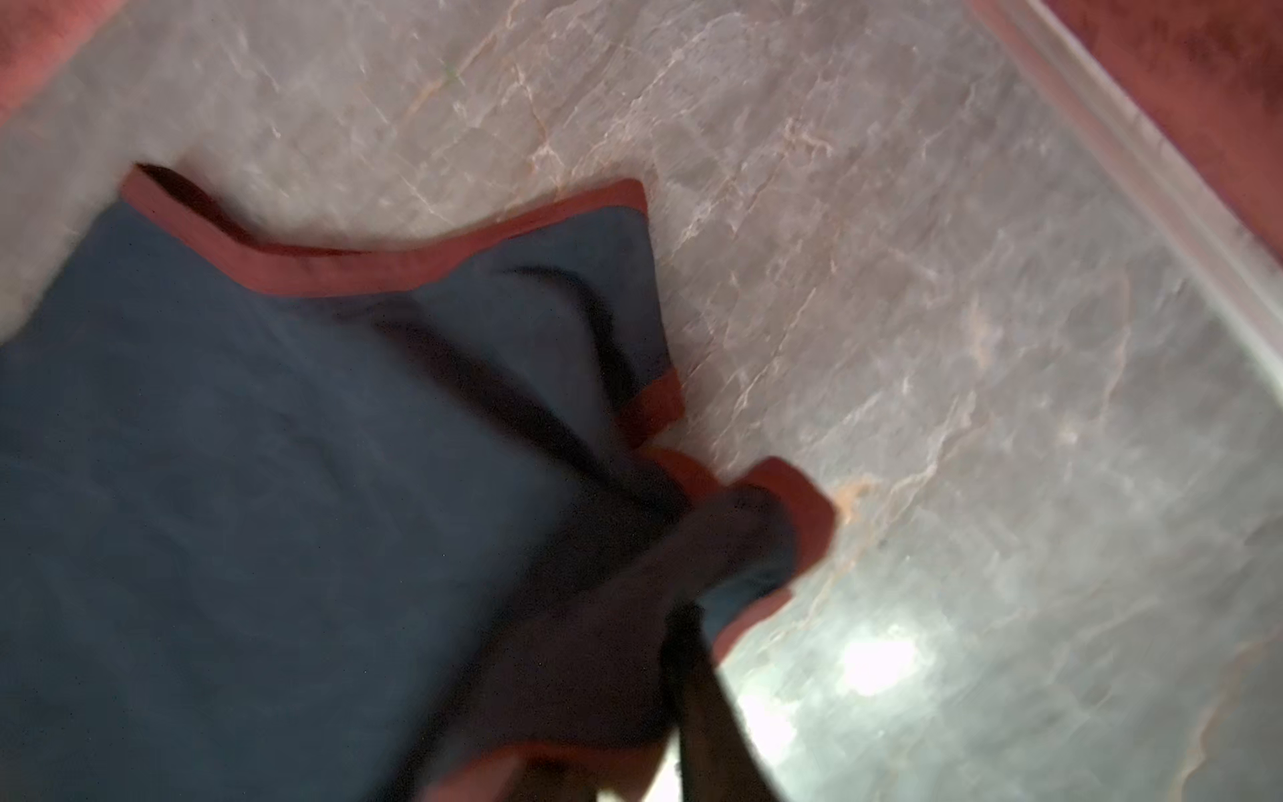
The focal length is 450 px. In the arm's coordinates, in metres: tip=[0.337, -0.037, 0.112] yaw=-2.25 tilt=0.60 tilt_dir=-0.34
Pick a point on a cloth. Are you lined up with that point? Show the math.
Cloth: at (354, 553)
Spot straight below the gripper: (680, 541)
Offset right in the image: about -0.157 m
Offset up in the image: about -0.010 m
Image right, in the arm's axes = (cos(yaw), sin(yaw)) = (cos(-2.25), sin(-2.25)) = (-0.628, -0.778)
Image up, in the arm's axes = (-sin(yaw), cos(yaw)) = (0.778, -0.628)
Move = offset right * image right + offset up * image up = -0.157 * (-0.628, -0.778) + (-0.010) * (0.778, -0.628) = (0.091, 0.128) m
Goal = tip + move = (0.337, -0.037) + (0.091, 0.128) = (0.428, 0.091) m
Distance to move = sqrt(0.091^2 + 0.128^2) = 0.157 m
Lined up (within 0.02 m)? 0.157 >= 0.02, so no
